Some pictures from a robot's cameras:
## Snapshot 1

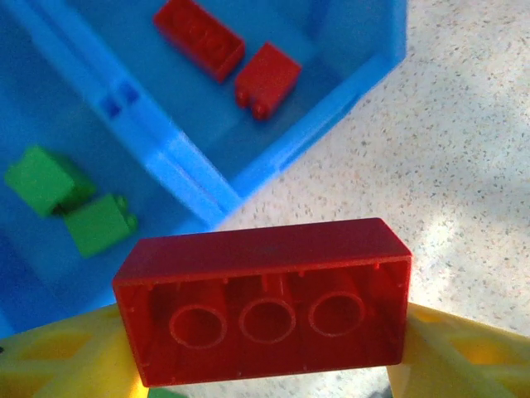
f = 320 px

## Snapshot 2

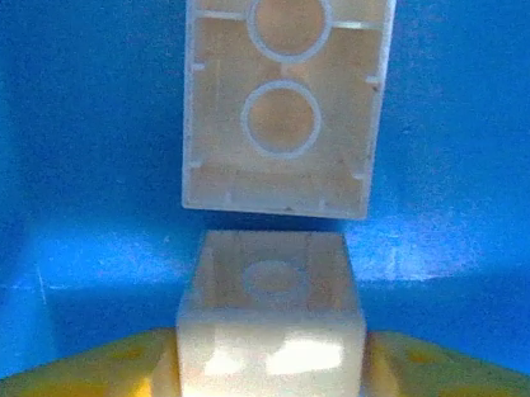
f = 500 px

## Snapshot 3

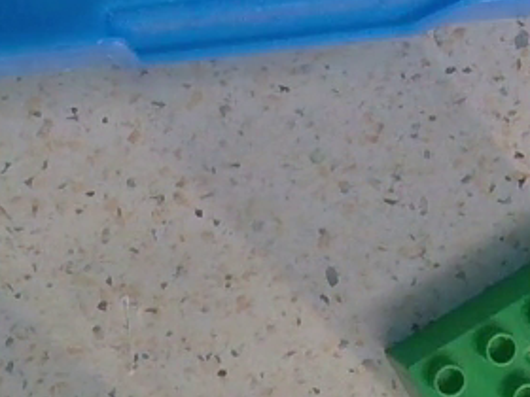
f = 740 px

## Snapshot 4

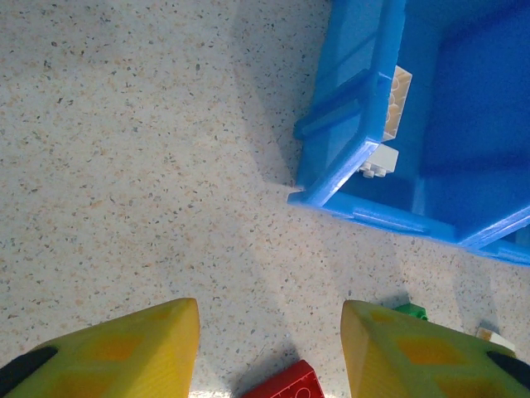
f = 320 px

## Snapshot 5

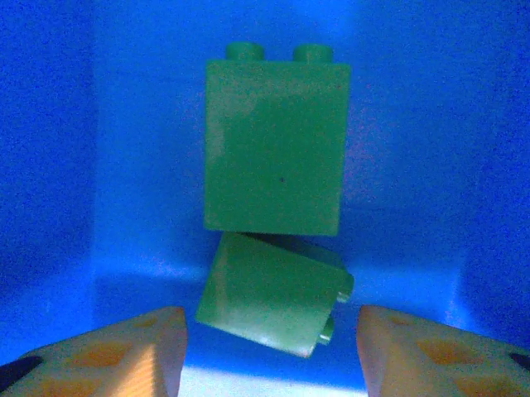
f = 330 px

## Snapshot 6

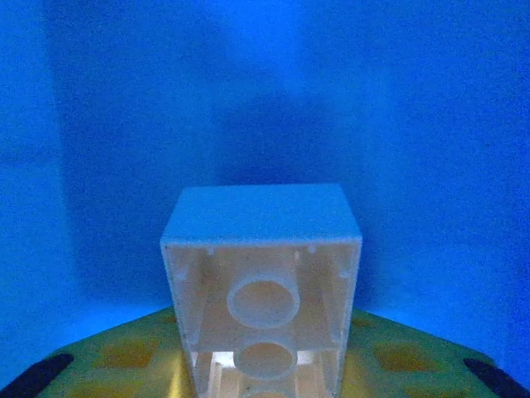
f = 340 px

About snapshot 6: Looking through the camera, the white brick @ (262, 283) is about 65 mm away.
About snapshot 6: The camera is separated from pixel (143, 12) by 81 mm.
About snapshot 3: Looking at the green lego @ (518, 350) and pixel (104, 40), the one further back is the green lego @ (518, 350).
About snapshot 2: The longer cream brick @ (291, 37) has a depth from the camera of 81 mm.
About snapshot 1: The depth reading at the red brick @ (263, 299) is 71 mm.
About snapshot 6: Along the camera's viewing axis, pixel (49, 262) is 97 mm out.
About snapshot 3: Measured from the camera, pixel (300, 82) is 206 mm away.
